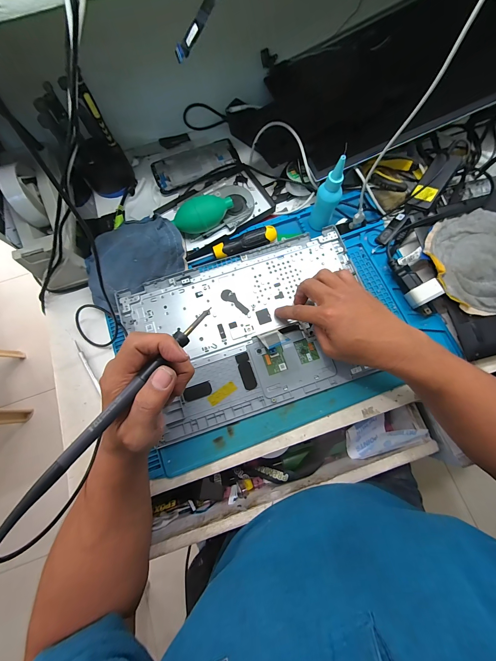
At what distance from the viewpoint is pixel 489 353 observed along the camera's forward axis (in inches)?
13.95

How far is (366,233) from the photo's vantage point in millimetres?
430

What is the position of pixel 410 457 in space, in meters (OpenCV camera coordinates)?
(0.231, 0.181, 0.366)

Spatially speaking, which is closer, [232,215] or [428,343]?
[428,343]

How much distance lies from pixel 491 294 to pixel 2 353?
1.579 m

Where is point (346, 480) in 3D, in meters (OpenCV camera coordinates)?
(0.137, 0.209, 0.358)

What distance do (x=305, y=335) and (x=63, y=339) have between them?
376 millimetres

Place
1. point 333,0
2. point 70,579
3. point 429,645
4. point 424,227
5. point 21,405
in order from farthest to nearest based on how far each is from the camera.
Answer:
point 21,405 > point 333,0 > point 424,227 > point 70,579 > point 429,645

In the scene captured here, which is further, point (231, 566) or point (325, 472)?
point (325, 472)

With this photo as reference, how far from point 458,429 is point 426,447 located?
0.285 ft

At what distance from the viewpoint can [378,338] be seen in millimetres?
283

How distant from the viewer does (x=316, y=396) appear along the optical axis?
369mm

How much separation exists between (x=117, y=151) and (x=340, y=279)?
1.406 feet

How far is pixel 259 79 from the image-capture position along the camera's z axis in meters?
0.446

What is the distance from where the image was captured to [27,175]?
0.372m

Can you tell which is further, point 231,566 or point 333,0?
point 333,0

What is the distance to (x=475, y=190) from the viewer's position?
42.3 cm

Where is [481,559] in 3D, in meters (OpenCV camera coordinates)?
(0.194, 0.190, 0.213)

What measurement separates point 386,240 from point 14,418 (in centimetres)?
143.6

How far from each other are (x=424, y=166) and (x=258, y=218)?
29.0cm

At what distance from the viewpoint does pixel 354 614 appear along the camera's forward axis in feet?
0.629

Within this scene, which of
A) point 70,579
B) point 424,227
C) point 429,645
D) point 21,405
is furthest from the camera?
point 21,405

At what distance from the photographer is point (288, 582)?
0.240 metres
